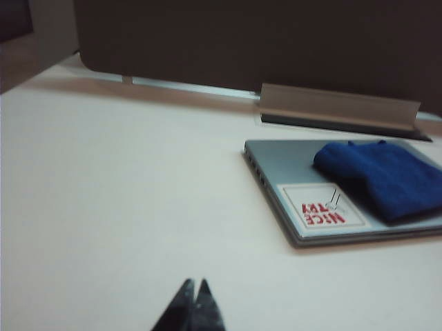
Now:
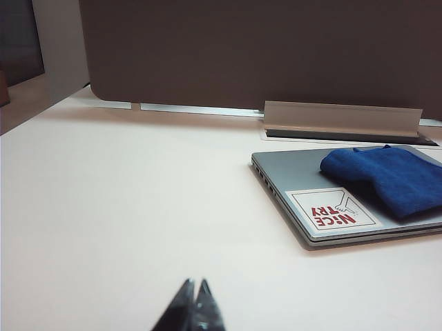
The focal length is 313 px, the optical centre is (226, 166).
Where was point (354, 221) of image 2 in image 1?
[343, 221]
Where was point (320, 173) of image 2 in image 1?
[313, 167]
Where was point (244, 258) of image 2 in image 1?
[231, 255]
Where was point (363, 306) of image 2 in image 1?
[346, 310]
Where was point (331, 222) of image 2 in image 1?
[320, 221]
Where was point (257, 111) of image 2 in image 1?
[253, 93]
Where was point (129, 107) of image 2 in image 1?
[120, 80]
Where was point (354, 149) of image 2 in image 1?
[349, 143]
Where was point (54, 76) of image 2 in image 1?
[44, 38]
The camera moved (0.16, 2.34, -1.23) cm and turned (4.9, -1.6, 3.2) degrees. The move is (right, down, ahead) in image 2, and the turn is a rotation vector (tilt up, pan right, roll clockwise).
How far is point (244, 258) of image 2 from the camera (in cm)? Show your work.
Match in image 1: (231, 255)
Lens distortion: small
Without the rotation = (231, 255) rotated by (-4.9, 1.6, -3.2) degrees = (246, 284)
Disparity in y = 284 − 258 = 26 px
Pixels from centre = 284 − 166 = 118 px
Depth = (focal length × move down − pixels from centre × move ahead) / disparity = (313 × 2.34 − 118 × (-1.23)) / 26 = (732.42 − (-145.14)) / 26 = 877.56 / 26 = 33.8 cm
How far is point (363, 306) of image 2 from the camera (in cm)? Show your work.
Match in image 1: (346, 310)
Lens distortion: small
Without the rotation = (346, 310) rotated by (-4.9, 1.6, -3.2) degrees = (371, 338)
Disparity in y = 338 − 306 = 32 px
Pixels from centre = 338 − 166 = 172 px
Depth = (focal length × move down − pixels from centre × move ahead) / disparity = (313 × 2.34 − 172 × (-1.23)) / 32 = (732.42 − (-211.56)) / 32 = 943.98 / 32 = 29.5 cm
